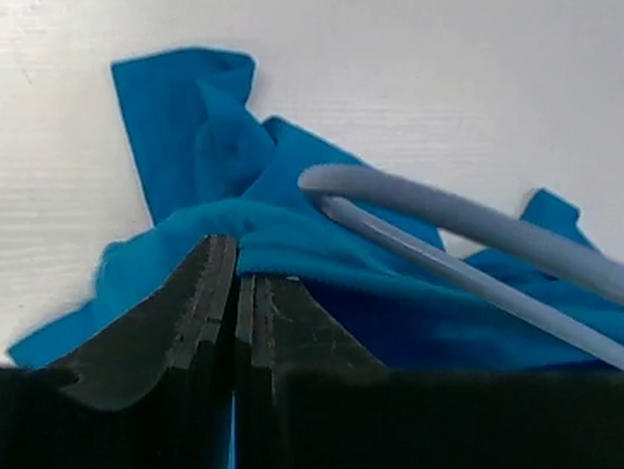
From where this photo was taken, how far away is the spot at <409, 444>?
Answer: 3.3 centimetres
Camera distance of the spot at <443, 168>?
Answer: 39.5 centimetres
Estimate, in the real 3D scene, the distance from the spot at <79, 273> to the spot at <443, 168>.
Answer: 21.3 centimetres
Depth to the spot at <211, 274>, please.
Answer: 11.8 centimetres
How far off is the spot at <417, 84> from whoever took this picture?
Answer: 38.3 centimetres
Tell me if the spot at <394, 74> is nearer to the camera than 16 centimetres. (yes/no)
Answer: no
